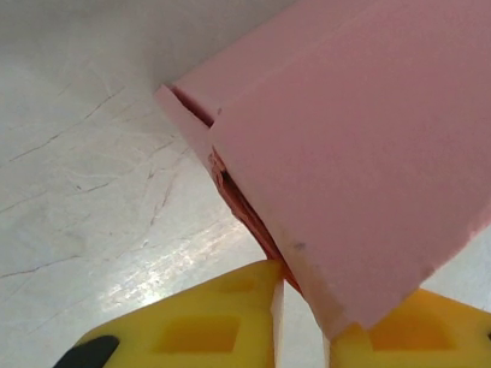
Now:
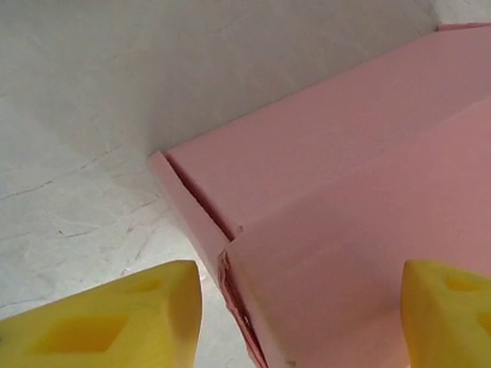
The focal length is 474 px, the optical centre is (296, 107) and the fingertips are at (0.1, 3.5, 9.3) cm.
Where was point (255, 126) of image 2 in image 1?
[261, 40]
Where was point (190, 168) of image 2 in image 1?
[190, 90]
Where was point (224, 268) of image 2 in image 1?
[219, 170]
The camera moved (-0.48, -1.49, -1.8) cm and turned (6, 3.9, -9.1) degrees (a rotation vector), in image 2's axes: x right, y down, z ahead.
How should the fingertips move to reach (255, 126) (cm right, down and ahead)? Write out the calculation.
Same point in image 1: (261, 40)
Lens distortion: small
With the camera's turn undone = (261, 40) rotated by (-6, -3.9, 9.1) degrees = (236, 82)
Parallax in y = 82 − 126 = -44 px
Pixels from centre = 82 − 107 = -25 px
Depth = (focal length × move down − pixels from centre × move ahead) / parallax = (474 × (-1.49) − (-25) × (-1.8)) / (-44) = (-706.26 − 45) / (-44) = -751.26 / (-44) = 17.1 cm
Right of the camera = (x − centre x) × depth / focal length = (255 − 296) × 17.1 / 474 = -1.5 cm
Down from the camera = (y − centre y) × depth / focal length = (126 − 107) × 17.1 / 474 = 0.7 cm
From the fingertips = (right, down, depth) − fingertips = (-1.5, 0.7, 17.1) − (0.1, 3.5, 9.3) = (-1.6, -2.8, 7.8) cm
Is that point where the fingertips would close? no
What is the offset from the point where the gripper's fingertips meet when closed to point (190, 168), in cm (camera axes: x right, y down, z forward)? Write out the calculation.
Same point in image 1: (190, 90)
Lens distortion: small
With the camera's turn undone = (190, 90) rotated by (-6, -3.9, 9.1) degrees = (156, 120)
Parallax in y = 120 − 168 = -48 px
Pixels from centre = 120 − 107 = 13 px
Depth = (focal length × move down − pixels from centre × move ahead) / parallax = (474 × (-1.49) − 13 × (-1.8)) / (-48) = (-706.26 − (-23.4)) / (-48) = -682.86 / (-48) = 14.2 cm
Right of the camera = (x − centre x) × depth / focal length = (190 − 296) × 14.2 / 474 = -3.2 cm
Down from the camera = (y − centre y) × depth / focal length = (168 − 107) × 14.2 / 474 = 1.8 cm
From the fingertips = (right, down, depth) − fingertips = (-3.2, 1.8, 14.2) − (0.1, 3.5, 9.3) = (-3.3, -1.7, 4.9) cm
Is that point where the fingertips would close? no
